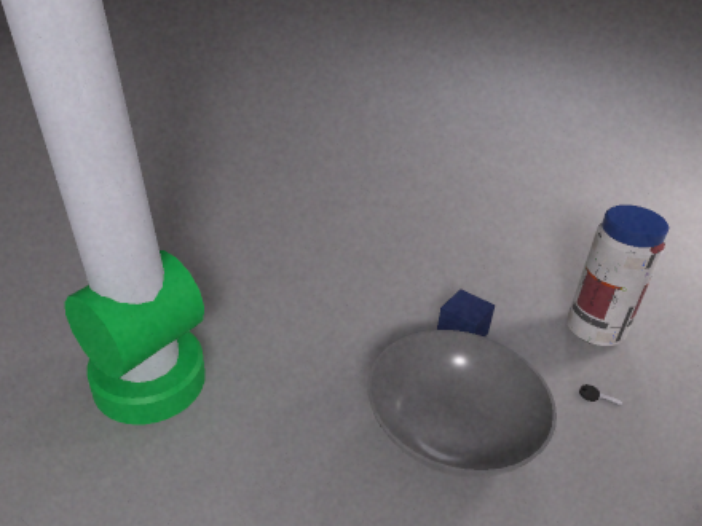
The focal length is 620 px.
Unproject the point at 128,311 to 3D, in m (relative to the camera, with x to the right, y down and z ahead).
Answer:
(-0.181, 0.040, 0.493)

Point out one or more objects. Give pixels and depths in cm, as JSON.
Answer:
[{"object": "jar", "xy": [616, 274], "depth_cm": 61.4}, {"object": "bowl", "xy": [461, 404], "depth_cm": 59.2}, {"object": "cube", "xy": [466, 314], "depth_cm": 63.9}]

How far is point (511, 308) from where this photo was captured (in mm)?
715

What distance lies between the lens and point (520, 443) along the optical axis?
0.545 m

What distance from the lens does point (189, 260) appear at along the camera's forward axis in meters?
0.753

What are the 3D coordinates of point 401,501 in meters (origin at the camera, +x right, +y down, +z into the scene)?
(0.040, 0.193, 0.511)

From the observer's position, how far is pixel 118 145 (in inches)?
17.20

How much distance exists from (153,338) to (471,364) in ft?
0.984

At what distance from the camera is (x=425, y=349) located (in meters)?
0.611

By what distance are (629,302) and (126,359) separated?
0.475m

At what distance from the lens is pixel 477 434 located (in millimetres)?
566

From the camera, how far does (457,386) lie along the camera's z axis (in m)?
0.607

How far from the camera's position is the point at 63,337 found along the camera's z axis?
635 millimetres
